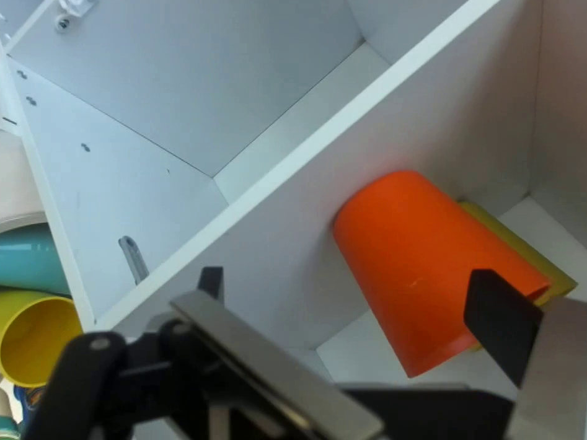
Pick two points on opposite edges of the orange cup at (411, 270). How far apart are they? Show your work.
True span ≈ 6.6 cm
Opposite edges: (365, 297), (485, 227)
Span in the image = sqrt((485 - 365)^2 + (297 - 227)^2) = 139 px
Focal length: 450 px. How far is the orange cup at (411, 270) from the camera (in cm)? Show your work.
Depth = focal length * true span / span in the image = 450 * 6.6 / 139 = 21.4 cm
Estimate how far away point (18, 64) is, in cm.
34.9
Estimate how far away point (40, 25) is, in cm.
34.1
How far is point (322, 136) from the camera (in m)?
0.192
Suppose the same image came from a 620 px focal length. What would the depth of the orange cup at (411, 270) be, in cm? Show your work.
Depth = focal length * true span / span in the image = 620 * 6.6 / 139 = 29.4 cm
